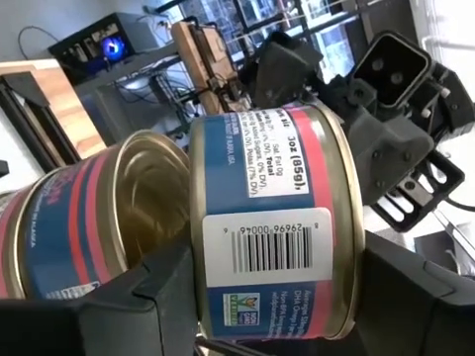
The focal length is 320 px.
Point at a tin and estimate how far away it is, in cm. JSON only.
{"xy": [278, 232], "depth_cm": 8.2}
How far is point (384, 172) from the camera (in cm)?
21.4
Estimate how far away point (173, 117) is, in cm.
259.7
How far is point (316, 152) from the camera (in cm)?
8.8
